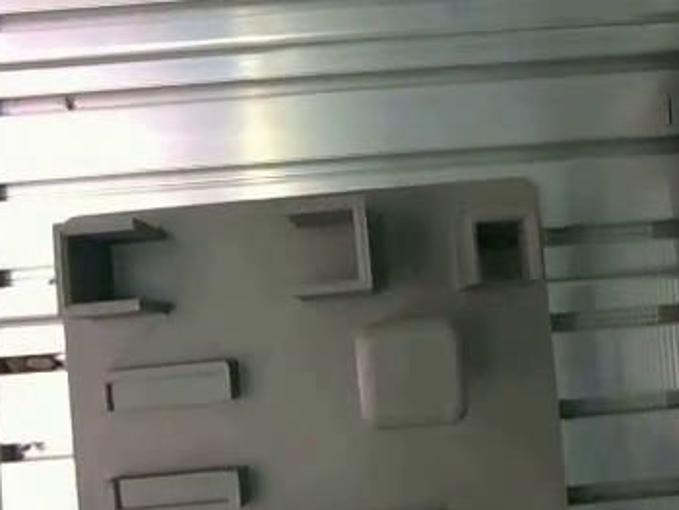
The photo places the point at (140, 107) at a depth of 14.5 inches.
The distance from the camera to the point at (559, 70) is 14.0 inches.
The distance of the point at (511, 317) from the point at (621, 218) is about 2.8 inches.
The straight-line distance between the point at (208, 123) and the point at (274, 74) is 1.5 inches.
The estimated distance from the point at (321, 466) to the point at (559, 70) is 8.4 inches.
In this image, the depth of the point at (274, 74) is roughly 14.4 inches.
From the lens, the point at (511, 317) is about 13.5 inches away.
